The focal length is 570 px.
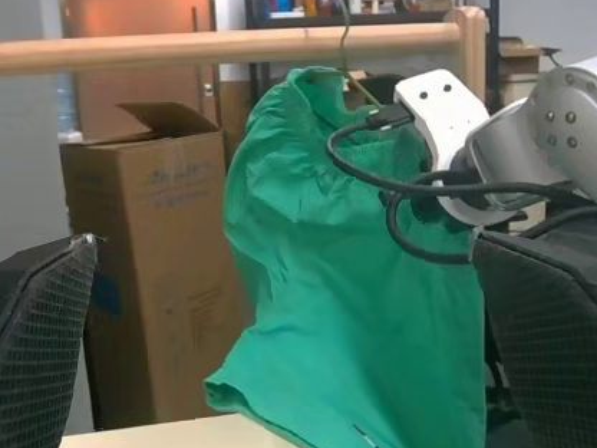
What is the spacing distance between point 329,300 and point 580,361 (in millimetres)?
328

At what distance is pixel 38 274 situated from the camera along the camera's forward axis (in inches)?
2.99

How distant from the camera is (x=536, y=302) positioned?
0.09 metres

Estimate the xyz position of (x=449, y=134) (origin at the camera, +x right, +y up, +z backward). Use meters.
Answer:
(0.088, 0.053, -0.344)

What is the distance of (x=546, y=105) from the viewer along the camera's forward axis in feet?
0.94

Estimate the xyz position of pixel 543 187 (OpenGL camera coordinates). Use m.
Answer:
(0.118, 0.018, -0.289)

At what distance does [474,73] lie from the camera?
0.42 m

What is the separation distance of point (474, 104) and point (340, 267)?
137 mm

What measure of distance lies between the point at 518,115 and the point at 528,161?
0.081 ft

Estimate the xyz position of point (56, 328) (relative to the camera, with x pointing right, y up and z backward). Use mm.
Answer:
(-35, -15, -80)

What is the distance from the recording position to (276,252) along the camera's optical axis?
0.41 meters

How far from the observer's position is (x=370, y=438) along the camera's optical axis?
38.1cm

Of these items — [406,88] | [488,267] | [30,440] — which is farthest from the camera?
[406,88]

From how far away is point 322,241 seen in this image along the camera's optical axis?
1.319ft

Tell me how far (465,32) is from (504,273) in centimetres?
36.2

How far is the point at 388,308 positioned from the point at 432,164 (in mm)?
103

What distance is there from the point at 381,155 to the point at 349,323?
116mm

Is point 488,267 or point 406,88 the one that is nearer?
point 488,267

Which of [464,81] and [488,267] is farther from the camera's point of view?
[464,81]

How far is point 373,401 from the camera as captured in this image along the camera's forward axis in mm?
390

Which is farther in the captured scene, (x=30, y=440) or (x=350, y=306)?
(x=350, y=306)

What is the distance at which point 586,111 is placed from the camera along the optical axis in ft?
0.88

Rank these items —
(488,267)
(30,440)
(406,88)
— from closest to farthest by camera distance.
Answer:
(30,440) < (488,267) < (406,88)
